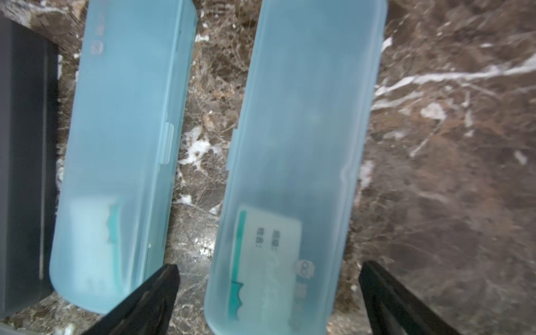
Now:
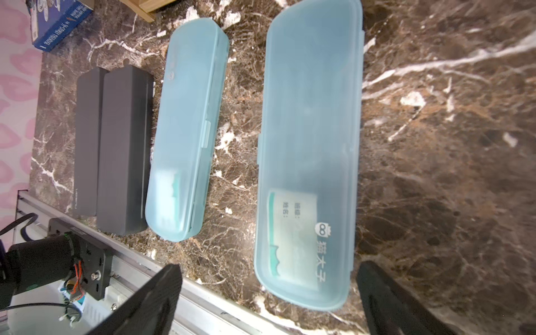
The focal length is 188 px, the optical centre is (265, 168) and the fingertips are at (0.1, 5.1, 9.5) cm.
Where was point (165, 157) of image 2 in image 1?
[90, 176]
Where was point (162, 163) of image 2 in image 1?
[85, 188]
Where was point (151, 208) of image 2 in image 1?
[62, 262]
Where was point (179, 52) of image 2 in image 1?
[110, 14]
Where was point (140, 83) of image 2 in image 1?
[27, 54]
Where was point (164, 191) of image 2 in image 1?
[89, 233]
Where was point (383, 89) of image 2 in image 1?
[403, 97]
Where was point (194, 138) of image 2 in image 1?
[148, 147]
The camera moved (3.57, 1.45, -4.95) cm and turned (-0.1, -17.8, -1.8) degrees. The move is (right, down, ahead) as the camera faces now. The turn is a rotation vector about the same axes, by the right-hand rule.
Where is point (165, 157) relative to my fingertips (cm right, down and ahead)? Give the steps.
Same point in image 1: (90, 176)
Lens distortion: small
Without the rotation = (90, 176) rotated by (0.1, 17.8, 1.8) degrees = (177, 171)
Parallax in y = 171 - 157 = 14 px
Pixels from centre = 171 - 168 = 3 px
Depth = (focal length * move down - pixels from centre * move ahead) / parallax = (188 * 1.45 - 3 * (-4.95)) / 14 = (272.6 - (-14.85)) / 14 = 287.45 / 14 = 20.5 cm
Right of the camera = (x - centre x) * depth / focal length = (165 - 265) * 20.5 / 188 = -10.9 cm
Down from the camera = (y - centre y) * depth / focal length = (157 - 168) * 20.5 / 188 = -1.2 cm
Offset = (right, down, depth) - fingertips = (-10.9, -1.2, 20.5) - (0.1, 5.1, 9.5) = (-11.0, -6.3, 11.0) cm
Between the fingers? no
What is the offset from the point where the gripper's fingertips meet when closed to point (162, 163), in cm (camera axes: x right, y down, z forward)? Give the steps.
Same point in image 1: (85, 188)
Lens distortion: small, but non-square pixels can throw off triangulation
Depth: about 20.6 cm
Right of the camera = (x - centre x) * depth / focal length = (162 - 265) * 20.6 / 188 = -11.3 cm
Down from the camera = (y - centre y) * depth / focal length = (163 - 168) * 20.6 / 188 = -0.5 cm
Offset = (right, down, depth) - fingertips = (-11.3, -0.5, 20.6) - (0.1, 5.1, 9.5) = (-11.4, -5.6, 11.1) cm
Between the fingers? no
